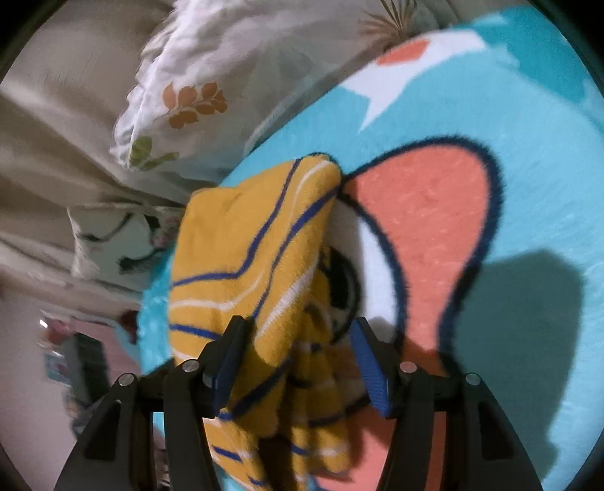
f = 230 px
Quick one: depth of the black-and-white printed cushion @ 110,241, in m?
It's roughly 0.362 m from the lens.
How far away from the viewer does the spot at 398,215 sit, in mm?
Its depth is about 129 mm.
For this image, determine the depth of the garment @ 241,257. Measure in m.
The camera is 0.150 m from the garment @ 241,257.
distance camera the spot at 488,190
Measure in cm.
Maybe 8.7 cm.
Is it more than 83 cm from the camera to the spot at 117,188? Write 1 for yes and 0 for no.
0
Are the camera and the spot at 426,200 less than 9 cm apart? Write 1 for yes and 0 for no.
0
